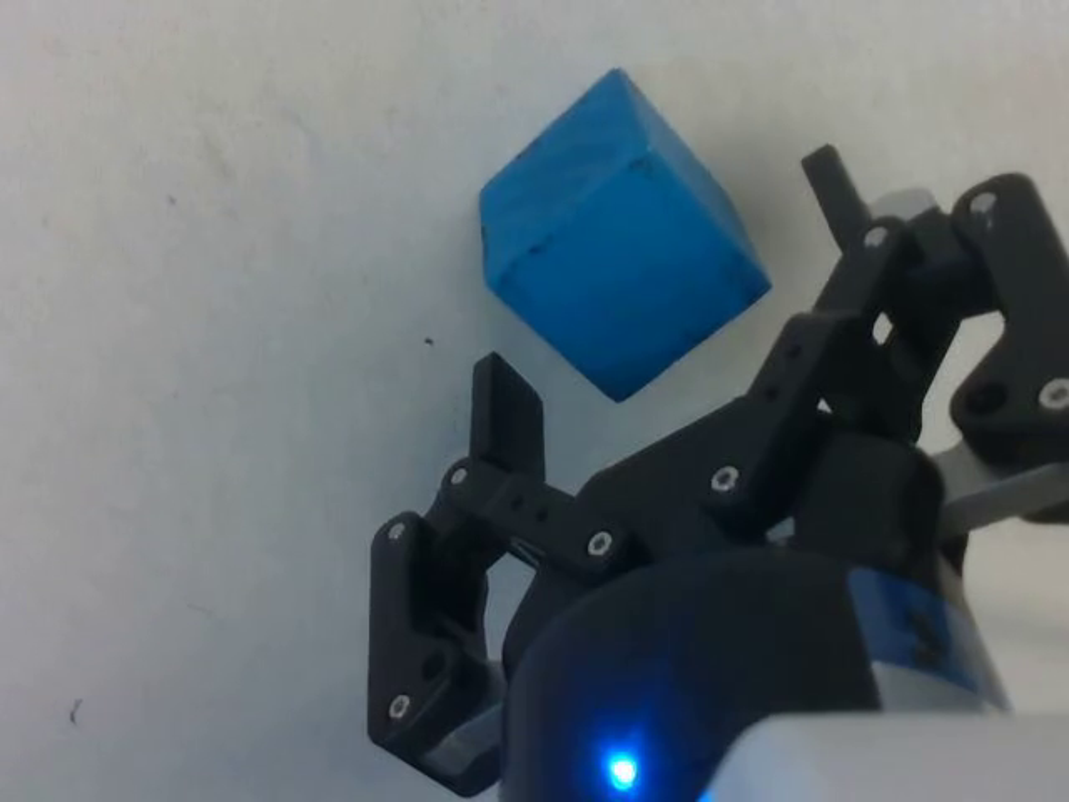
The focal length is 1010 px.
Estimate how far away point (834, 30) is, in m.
0.25
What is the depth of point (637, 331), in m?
0.24
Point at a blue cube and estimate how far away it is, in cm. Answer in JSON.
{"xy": [618, 249], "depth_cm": 23.1}
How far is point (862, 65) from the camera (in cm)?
26.0
